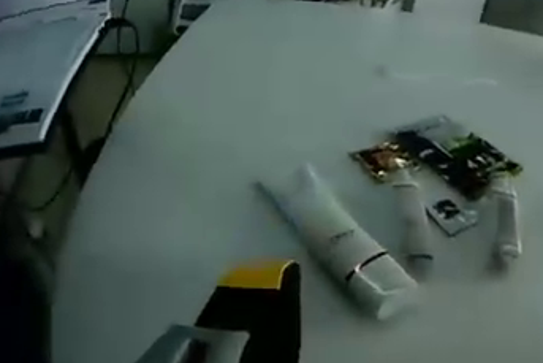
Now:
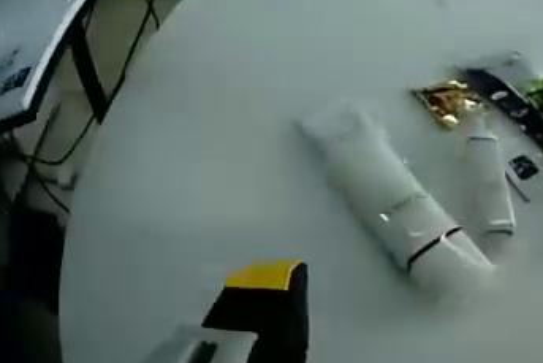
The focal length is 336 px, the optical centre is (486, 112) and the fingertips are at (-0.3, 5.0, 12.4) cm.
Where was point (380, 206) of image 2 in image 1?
[325, 241]
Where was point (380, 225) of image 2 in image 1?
[326, 256]
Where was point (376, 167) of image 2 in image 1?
[321, 211]
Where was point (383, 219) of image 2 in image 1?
[328, 251]
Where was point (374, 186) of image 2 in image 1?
[320, 225]
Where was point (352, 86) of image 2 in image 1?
[302, 150]
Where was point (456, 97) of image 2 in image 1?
[389, 156]
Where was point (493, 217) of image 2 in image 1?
[413, 246]
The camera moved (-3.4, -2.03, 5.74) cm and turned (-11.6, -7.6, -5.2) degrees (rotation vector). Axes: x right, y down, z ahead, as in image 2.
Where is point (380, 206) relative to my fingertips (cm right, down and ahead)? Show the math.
Same point in image 1: (325, 241)
Lens distortion: too large to triangulate
Estimated depth ≈ 20.1 cm
Right of the camera ≈ -6.7 cm
Down from the camera ≈ 6.0 cm
From the fingertips = (right, down, depth) − fingertips = (-6.7, 6.0, 20.1) − (-0.3, 5.0, 12.4) = (-6.4, 1.0, 7.7) cm
Between the fingers? no
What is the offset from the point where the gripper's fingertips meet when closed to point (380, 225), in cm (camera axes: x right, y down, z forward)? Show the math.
Same point in image 1: (326, 256)
Lens distortion: too large to triangulate
Estimated depth ≈ 19.5 cm
Right of the camera ≈ -6.6 cm
Down from the camera ≈ 7.1 cm
From the fingertips = (right, down, depth) − fingertips = (-6.6, 7.1, 19.5) − (-0.3, 5.0, 12.4) = (-6.3, 2.1, 7.1) cm
Between the fingers? no
